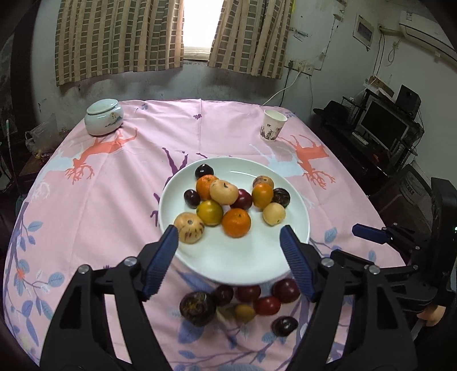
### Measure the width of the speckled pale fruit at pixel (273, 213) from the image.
38 mm or so.

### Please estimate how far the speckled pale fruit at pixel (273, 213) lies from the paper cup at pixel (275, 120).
Somewhere around 287 mm.

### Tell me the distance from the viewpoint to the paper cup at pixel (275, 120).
The camera is 456 mm from the paper cup at pixel (275, 120).

